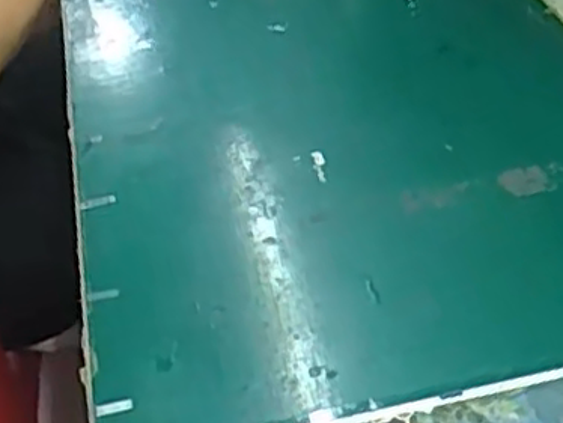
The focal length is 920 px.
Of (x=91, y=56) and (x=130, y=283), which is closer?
(x=130, y=283)

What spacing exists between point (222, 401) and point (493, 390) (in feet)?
0.45

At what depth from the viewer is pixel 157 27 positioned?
0.77 meters

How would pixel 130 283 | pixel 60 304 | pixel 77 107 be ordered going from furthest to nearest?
1. pixel 60 304
2. pixel 77 107
3. pixel 130 283

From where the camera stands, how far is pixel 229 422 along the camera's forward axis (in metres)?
0.46

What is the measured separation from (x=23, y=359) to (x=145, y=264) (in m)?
0.67

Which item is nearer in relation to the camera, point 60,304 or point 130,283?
point 130,283

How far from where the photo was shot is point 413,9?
749mm

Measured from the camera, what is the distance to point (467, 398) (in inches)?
17.92

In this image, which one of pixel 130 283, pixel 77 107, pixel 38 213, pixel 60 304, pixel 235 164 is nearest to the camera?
pixel 130 283

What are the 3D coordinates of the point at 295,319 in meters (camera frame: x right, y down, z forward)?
(0.008, 0.059, 0.506)

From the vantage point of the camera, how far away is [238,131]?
2.130 feet

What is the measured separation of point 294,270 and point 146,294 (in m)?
0.09

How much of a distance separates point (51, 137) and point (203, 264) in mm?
388

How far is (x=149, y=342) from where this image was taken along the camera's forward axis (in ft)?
1.65

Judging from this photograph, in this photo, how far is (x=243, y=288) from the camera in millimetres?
528

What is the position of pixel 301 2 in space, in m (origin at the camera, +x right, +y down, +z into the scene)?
(0.018, -0.181, 0.783)

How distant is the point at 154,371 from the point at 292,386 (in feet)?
0.24

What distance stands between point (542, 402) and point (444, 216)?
14.1cm

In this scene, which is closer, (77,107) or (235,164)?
(235,164)

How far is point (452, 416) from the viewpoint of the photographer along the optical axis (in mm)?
449

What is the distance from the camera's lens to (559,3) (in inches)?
28.87

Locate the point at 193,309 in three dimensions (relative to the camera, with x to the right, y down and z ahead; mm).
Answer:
(-48, 54, 517)
